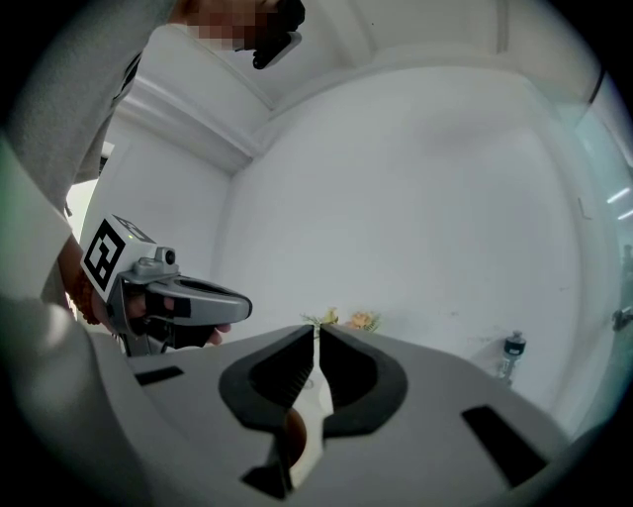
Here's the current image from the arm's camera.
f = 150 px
Camera-to-pixel 318,202 range? Tell me briefly.
The scene depth at pixel 318,202 is 26 in.
What is the true 3D distance from pixel 214,260 to pixel 237,220? Tell me briefly.
The distance of pixel 214,260 from pixel 237,220 is about 17 in.
Camera-to-pixel 237,220 range? Use a full sentence.
The estimated depth of pixel 237,220 from the camera is 39 in.
Which is the more distant of pixel 214,260 and pixel 296,204? Use a full sentence.
Ranking pixel 214,260 and pixel 296,204 by depth, the farther comes out as pixel 214,260.
From where this photo was taken, how far away is pixel 415,156? Tell me briefly.
The distance between the lens and pixel 415,156 is 18 in.
Work out how far pixel 209,133 is from the camera's viewpoint. Tell me briefly.
The z-distance from the camera to pixel 209,133 is 31 in.
What's the range from the camera to pixel 245,310? Use a full sentence.
From the look of it, pixel 245,310 is 6 in from the camera.
Q: distance between pixel 318,202 and pixel 245,310? Tell me briefly.
The Euclidean distance from pixel 318,202 to pixel 245,310 measures 23 in.
